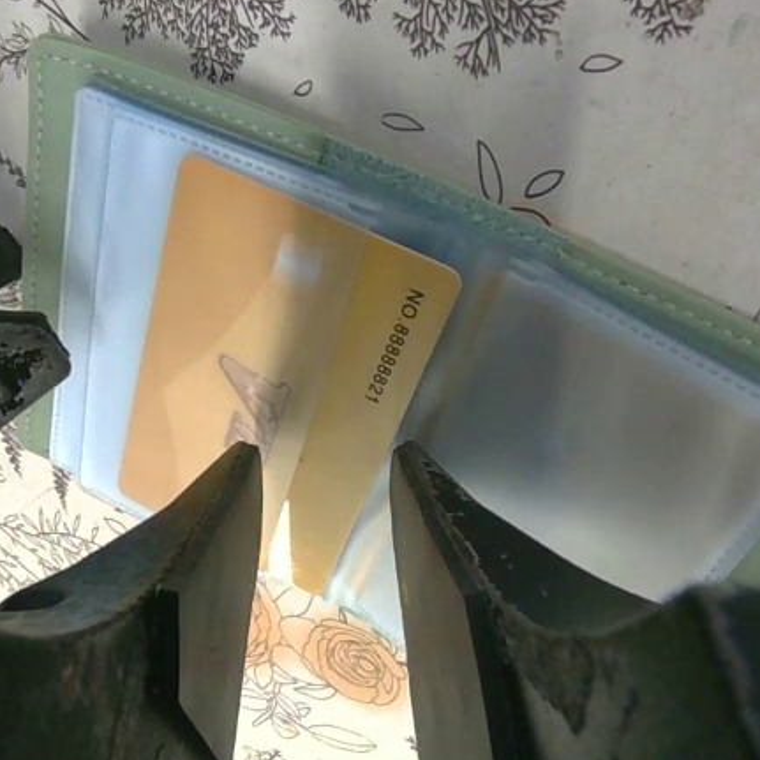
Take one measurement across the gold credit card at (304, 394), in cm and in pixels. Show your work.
Actual size: about 5.5 cm
Endpoints: (149, 325), (394, 434)
Size in the image = sqrt((394 - 149)^2 + (434 - 325)^2) = 268 px
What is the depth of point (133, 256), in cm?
15.3
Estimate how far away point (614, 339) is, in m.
0.122
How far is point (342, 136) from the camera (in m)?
0.135
